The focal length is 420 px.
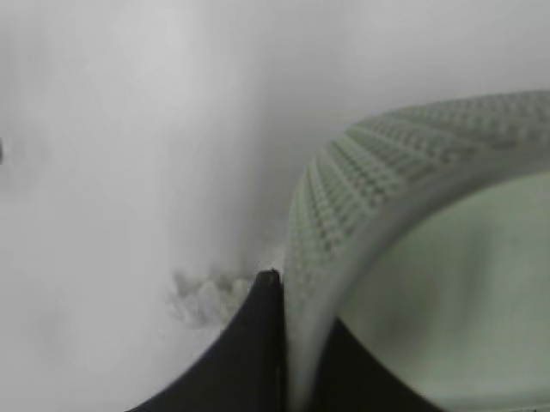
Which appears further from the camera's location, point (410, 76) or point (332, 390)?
point (410, 76)

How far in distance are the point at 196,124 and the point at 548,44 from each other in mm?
211

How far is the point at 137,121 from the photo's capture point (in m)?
0.240

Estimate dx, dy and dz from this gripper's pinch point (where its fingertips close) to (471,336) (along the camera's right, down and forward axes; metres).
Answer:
(0.075, 0.025, 0.048)

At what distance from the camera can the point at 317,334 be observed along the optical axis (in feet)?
0.277

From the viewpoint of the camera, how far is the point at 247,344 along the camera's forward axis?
0.265 ft

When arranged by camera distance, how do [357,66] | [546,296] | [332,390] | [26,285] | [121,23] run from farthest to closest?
1. [26,285]
2. [357,66]
3. [121,23]
4. [546,296]
5. [332,390]

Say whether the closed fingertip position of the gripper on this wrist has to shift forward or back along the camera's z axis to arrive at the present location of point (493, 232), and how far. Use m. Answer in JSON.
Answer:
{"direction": "forward", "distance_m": 0.036}

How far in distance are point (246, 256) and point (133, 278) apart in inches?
2.88

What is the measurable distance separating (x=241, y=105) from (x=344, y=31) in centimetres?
7.0

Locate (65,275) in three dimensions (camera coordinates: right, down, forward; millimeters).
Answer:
(-131, 53, 267)

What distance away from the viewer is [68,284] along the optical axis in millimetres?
269

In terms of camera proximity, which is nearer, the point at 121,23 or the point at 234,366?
the point at 234,366

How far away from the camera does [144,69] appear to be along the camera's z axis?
0.231 metres

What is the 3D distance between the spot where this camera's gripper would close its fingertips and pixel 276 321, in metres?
0.027

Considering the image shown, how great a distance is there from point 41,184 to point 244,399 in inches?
8.92

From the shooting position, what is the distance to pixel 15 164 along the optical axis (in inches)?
9.44

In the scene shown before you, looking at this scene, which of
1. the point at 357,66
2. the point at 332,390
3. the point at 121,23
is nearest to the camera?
the point at 332,390

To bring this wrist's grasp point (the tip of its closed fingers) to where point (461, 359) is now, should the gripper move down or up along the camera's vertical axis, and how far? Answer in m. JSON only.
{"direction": "down", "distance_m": 0.035}

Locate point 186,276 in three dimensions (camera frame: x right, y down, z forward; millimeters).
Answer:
(-58, 55, 276)

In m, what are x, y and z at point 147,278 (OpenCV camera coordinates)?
(-0.082, 0.056, 0.274)

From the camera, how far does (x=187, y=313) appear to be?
253mm

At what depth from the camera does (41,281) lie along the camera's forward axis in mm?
266

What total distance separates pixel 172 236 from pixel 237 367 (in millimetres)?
201

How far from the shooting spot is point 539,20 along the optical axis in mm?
245

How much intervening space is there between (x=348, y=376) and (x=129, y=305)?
238 mm
